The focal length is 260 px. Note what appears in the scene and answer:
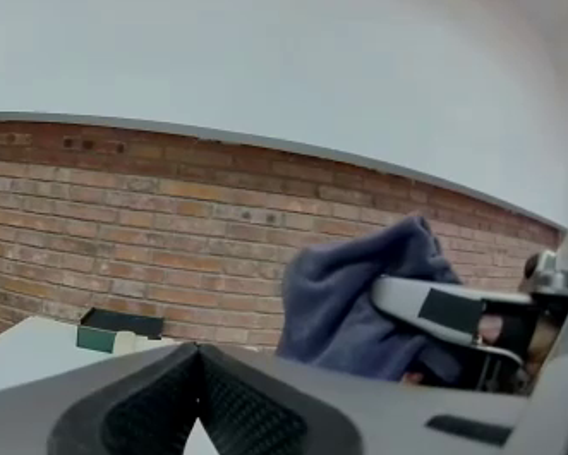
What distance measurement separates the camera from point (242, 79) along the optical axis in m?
0.717

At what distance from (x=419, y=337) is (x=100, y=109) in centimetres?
82.6

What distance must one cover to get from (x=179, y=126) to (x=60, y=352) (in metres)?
0.736

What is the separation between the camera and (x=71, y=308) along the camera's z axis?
2.131ft

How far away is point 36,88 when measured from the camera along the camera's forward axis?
1.581 feet

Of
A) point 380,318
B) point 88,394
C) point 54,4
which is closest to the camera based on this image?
point 88,394

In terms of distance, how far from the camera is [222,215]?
0.837 meters

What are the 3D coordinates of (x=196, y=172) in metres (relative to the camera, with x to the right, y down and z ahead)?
(-0.281, -0.183, 0.806)

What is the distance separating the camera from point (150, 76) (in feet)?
2.020

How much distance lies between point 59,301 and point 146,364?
0.905m

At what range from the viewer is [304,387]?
79mm

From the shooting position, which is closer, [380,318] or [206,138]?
[380,318]

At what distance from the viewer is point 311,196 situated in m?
0.954

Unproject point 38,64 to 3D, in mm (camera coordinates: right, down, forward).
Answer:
(-721, -528, 477)

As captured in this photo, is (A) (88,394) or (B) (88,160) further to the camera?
(B) (88,160)

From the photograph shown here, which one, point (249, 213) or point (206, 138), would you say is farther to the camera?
point (249, 213)

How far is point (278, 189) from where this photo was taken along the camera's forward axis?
909mm

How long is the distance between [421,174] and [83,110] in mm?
1177

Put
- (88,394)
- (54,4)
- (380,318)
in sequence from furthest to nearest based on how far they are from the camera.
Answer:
(54,4) > (380,318) > (88,394)

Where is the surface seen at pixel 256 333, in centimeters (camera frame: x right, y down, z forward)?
(-8.3, 37.3, 88.3)

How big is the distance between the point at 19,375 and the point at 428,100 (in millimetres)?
1572

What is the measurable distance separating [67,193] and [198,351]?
2.877 ft

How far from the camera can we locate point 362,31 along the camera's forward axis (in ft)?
2.896
